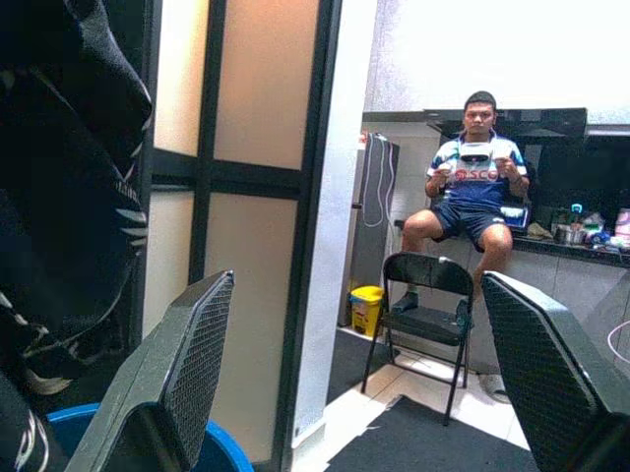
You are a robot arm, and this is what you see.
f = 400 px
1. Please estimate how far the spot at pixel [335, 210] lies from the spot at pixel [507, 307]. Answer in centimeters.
Somewhere around 110.9cm.
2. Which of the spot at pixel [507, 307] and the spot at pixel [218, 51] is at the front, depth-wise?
The spot at pixel [507, 307] is in front.
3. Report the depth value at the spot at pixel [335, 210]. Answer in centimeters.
120.1cm, roughly.
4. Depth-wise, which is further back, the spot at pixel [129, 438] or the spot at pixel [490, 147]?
The spot at pixel [490, 147] sits farther back.
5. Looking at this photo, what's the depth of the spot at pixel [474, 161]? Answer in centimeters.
Estimated at 185.6cm.
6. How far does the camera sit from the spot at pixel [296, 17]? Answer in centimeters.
About 99.9cm from the camera.
